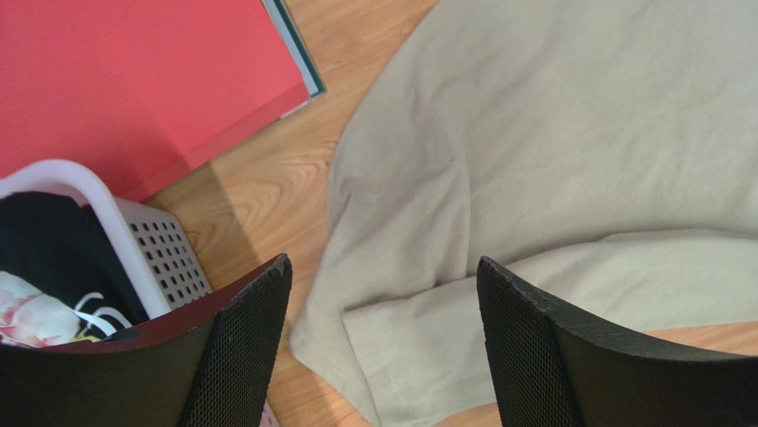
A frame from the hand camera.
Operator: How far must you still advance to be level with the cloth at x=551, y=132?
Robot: 155 millimetres ahead.
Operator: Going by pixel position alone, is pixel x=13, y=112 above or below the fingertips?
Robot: In the photo, pixel x=13, y=112 is above the fingertips.
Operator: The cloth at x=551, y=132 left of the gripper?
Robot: no
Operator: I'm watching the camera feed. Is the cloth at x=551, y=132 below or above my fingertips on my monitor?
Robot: In the image, the cloth at x=551, y=132 is above the fingertips.
